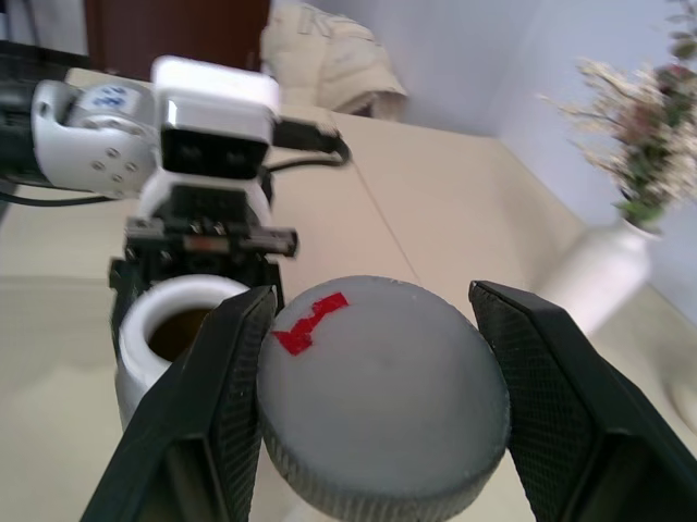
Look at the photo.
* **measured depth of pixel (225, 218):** 199 mm.
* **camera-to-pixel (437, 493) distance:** 65 mm.
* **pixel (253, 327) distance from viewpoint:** 84 mm.
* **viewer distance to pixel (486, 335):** 96 mm.
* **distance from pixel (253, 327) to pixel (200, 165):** 121 mm.
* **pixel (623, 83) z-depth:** 339 mm.
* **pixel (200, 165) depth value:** 185 mm.
